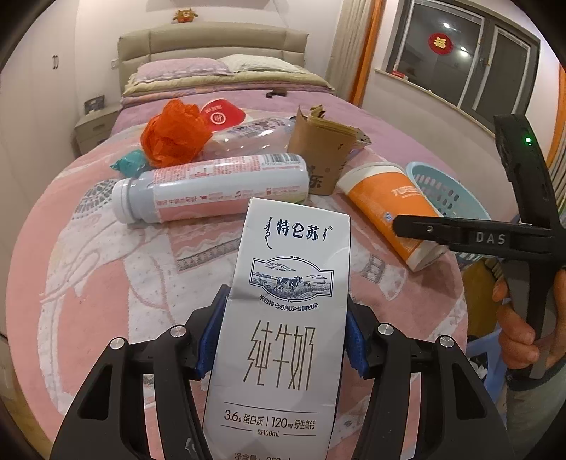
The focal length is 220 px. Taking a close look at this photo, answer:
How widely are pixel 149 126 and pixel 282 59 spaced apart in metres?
2.284

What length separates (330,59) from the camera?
197.3cm

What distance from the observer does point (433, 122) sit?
1418 millimetres

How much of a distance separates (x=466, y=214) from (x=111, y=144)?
76.3cm

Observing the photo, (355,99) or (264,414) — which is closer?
(264,414)

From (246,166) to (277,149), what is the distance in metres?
0.073

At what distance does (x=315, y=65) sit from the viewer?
202.2cm

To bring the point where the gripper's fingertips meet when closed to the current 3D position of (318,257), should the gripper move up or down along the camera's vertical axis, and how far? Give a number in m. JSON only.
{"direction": "up", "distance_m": 0.024}

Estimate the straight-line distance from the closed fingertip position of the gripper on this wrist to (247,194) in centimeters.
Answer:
7.9

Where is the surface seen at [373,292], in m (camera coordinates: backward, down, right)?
(-0.165, 0.047, 0.074)

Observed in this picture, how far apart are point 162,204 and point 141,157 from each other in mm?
94

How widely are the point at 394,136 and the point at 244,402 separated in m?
1.365

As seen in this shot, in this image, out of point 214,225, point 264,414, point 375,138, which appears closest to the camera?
point 264,414

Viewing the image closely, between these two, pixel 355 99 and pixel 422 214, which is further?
pixel 355 99

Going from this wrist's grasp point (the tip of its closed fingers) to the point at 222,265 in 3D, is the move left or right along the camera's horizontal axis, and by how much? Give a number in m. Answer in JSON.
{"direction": "left", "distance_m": 0.046}

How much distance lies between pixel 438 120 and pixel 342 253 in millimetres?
2119

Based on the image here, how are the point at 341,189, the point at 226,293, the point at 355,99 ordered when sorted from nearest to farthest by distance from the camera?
the point at 226,293 → the point at 341,189 → the point at 355,99

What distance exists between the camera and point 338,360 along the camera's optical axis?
3.12 inches

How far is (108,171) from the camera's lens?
201 mm

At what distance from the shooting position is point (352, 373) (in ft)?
0.396

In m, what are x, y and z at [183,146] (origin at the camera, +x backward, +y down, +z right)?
(-0.171, -0.080, -0.091)

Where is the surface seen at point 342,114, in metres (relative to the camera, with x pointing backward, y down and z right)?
(-1.144, -0.729, 0.358)

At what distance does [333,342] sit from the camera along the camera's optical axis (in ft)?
0.273

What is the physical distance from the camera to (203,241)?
170mm

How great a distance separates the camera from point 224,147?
198 mm

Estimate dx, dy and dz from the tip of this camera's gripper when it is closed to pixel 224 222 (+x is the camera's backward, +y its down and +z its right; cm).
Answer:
(-5.5, -4.6, -5.1)

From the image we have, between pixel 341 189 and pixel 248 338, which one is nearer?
pixel 248 338
